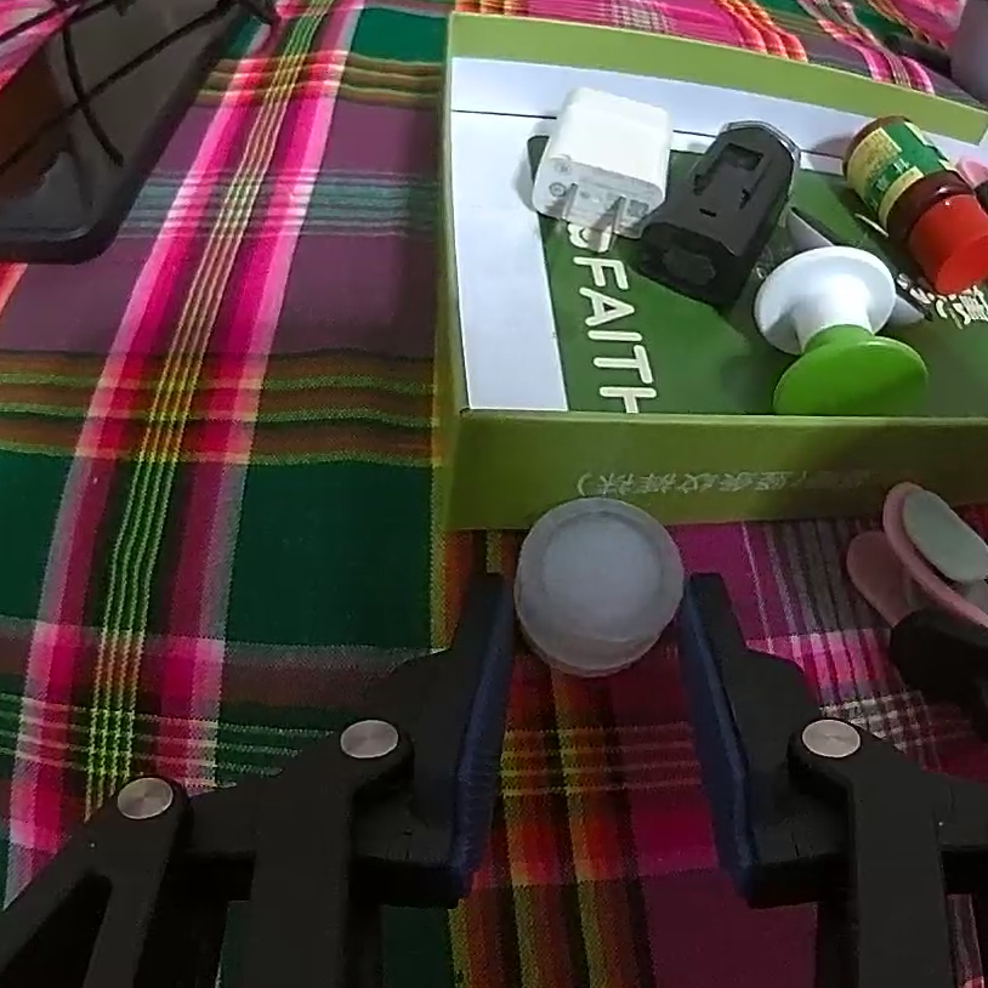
Does the white round cap at 597,602 fail to be farther from the camera than the white charger? Answer: yes
Which side edge of the image, left or right, would the green box at 834,471 reach first if pushed sideways along the shortest route out? Answer: right
